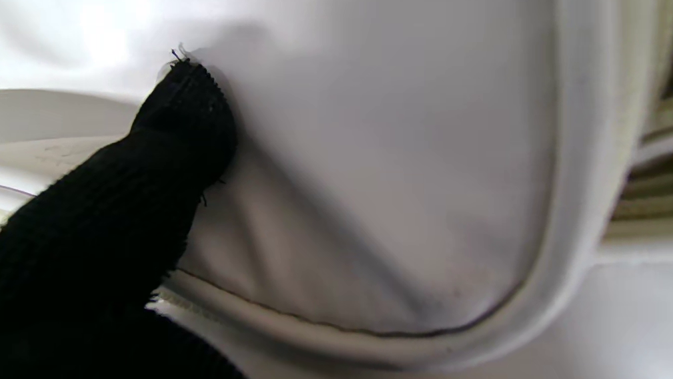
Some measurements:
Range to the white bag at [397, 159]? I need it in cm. approx. 8.8cm
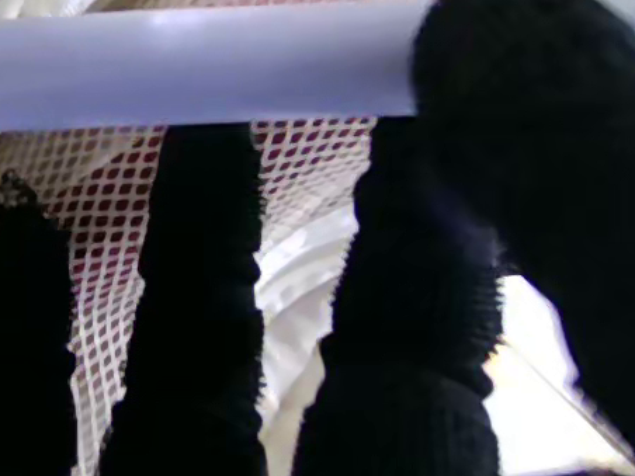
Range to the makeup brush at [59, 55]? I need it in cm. approx. 8.9cm
